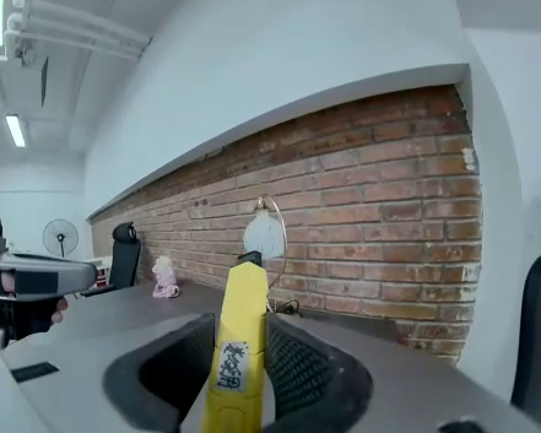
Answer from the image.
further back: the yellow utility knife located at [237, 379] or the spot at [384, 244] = The spot at [384, 244].
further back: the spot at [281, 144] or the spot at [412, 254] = The spot at [281, 144].
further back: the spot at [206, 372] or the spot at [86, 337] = The spot at [86, 337].
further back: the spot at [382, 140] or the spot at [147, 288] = The spot at [147, 288].
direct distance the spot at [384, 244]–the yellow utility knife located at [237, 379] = 56.0 cm.
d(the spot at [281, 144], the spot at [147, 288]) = 97.8 cm.
